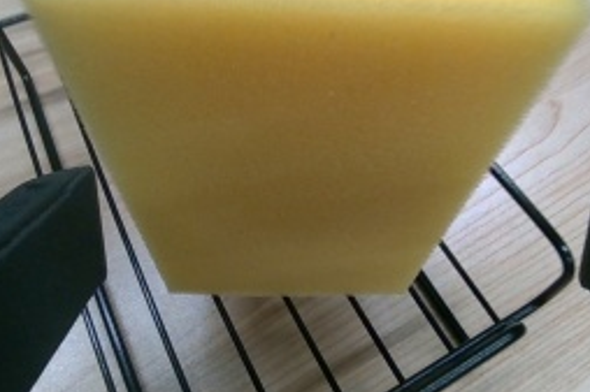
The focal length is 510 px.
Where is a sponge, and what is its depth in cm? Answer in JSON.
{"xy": [310, 31], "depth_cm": 5.9}
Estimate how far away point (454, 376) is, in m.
0.129
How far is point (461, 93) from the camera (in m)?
0.068
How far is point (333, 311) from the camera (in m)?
0.181
